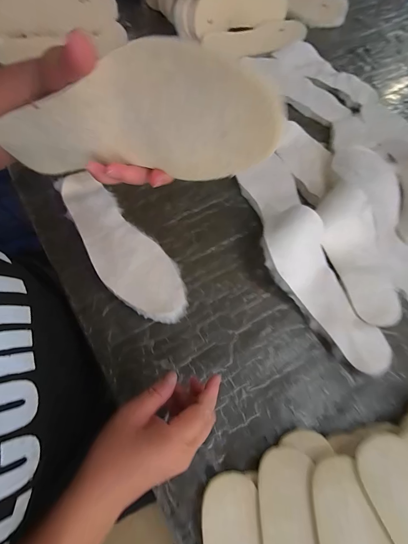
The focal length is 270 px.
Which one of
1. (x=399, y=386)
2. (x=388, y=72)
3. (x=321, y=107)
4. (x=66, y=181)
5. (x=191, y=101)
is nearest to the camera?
(x=191, y=101)

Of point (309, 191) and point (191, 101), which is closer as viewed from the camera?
point (191, 101)

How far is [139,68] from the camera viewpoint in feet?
0.586

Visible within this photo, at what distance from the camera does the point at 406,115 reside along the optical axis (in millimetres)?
583

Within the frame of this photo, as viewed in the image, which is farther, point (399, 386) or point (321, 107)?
point (321, 107)

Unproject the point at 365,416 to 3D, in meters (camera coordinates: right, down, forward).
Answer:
(0.199, 0.178, 0.329)

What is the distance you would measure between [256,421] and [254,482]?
0.060 meters

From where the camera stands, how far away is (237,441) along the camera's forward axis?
314 mm

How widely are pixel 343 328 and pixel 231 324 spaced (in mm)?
154

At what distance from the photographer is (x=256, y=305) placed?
15.39 inches

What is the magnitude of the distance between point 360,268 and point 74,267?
16.78 inches

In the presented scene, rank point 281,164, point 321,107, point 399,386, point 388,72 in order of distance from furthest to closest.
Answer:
point 388,72 → point 321,107 → point 281,164 → point 399,386

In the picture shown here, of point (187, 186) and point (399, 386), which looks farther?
point (187, 186)

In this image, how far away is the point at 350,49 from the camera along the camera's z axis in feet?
2.272

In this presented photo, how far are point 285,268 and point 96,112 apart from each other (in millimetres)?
283

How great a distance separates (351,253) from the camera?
40.3 centimetres

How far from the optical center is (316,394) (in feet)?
1.116

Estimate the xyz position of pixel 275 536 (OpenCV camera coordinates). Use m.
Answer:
(0.070, 0.261, 0.265)

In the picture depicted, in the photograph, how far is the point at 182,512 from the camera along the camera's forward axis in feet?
0.918

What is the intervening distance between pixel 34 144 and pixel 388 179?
506 mm

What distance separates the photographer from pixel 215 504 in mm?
278

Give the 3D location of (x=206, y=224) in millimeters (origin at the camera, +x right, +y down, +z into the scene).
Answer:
(4, -80, 450)

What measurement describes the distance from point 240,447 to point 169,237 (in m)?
0.302
